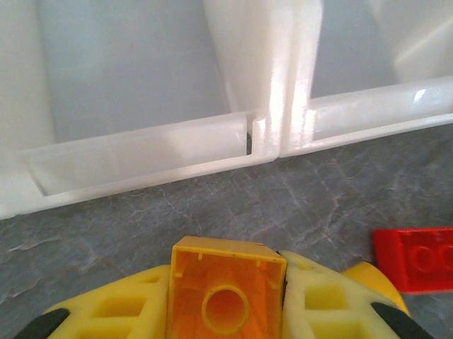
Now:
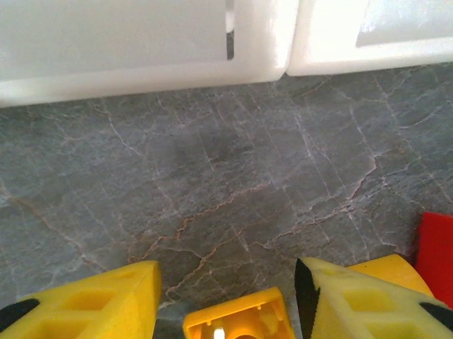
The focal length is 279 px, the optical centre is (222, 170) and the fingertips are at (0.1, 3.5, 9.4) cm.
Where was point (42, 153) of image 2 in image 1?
[118, 223]
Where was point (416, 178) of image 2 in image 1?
[364, 209]
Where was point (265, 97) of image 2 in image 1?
[262, 169]
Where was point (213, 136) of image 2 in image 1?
[233, 198]
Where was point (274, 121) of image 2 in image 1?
[270, 183]
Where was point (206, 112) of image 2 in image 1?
[226, 183]
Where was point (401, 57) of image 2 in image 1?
[339, 142]
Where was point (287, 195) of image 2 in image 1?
[286, 231]
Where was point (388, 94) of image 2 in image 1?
[335, 159]
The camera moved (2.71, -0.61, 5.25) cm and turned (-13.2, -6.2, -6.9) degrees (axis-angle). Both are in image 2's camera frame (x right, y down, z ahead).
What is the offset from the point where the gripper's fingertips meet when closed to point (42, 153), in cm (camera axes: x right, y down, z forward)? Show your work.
Match in image 1: (118, 223)
Lens distortion: small
With the camera's turn undone = (118, 223) rotated by (13.2, 6.2, 6.9) degrees = (151, 147)
Disparity in x = 151 − 42 = 109 px
Pixels from centre = 151 − 222 = -71 px
Depth = (focal length × move right − pixels from centre × move ahead) ÷ disparity = (279 × 2.71 − (-71) × 5.25) ÷ 109 = (756.09 − (-372.75)) ÷ 109 = 1128.84 ÷ 109 = 10.4 cm
Right of the camera = (x − centre x) × depth ÷ focal length = (42 − 222) × 10.4 ÷ 279 = -6.7 cm
Down from the camera = (y − centre y) × depth ÷ focal length = (153 − 170) × 10.4 ÷ 279 = -0.6 cm
Offset = (right, down, depth) − fingertips = (-6.7, -0.6, 10.4) − (0.1, 3.5, 9.4) = (-6.8, -4.1, 1.0) cm
Would the fingertips close on that exact spot? no
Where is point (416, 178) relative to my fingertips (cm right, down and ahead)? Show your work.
Match in image 1: (364, 209)
Lens distortion: small
With the camera's turn undone = (364, 209) rotated by (13.2, 6.2, 6.9) degrees = (400, 164)
Disparity in x = 400 − 416 = -16 px
Pixels from centre = 400 − 222 = 178 px
Depth = (focal length × move right − pixels from centre × move ahead) ÷ disparity = (279 × 2.71 − 178 × 5.25) ÷ (-16) = (756.09 − 934.5) ÷ (-16) = -178.41 ÷ (-16) = 11.2 cm
Right of the camera = (x − centre x) × depth ÷ focal length = (416 − 222) × 11.2 ÷ 279 = 7.8 cm
Down from the camera = (y − centre y) × depth ÷ focal length = (178 − 170) × 11.2 ÷ 279 = 0.3 cm
Offset = (right, down, depth) − fingertips = (7.8, 0.3, 11.2) − (0.1, 3.5, 9.4) = (7.7, -3.2, 1.8) cm
Would the fingertips close on that exact spot? no
